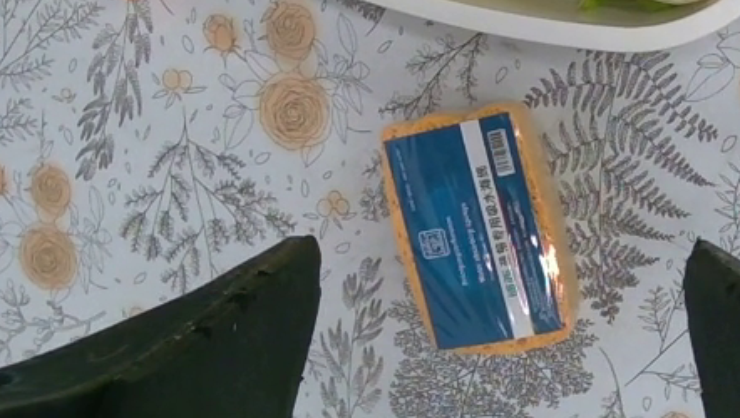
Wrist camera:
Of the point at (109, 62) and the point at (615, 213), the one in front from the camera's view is the point at (615, 213).
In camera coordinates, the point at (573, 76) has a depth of 319 mm.
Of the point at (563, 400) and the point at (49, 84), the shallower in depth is the point at (563, 400).
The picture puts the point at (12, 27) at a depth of 433 mm.
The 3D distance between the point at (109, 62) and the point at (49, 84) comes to 42 mm.
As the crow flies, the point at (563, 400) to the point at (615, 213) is 100 mm.
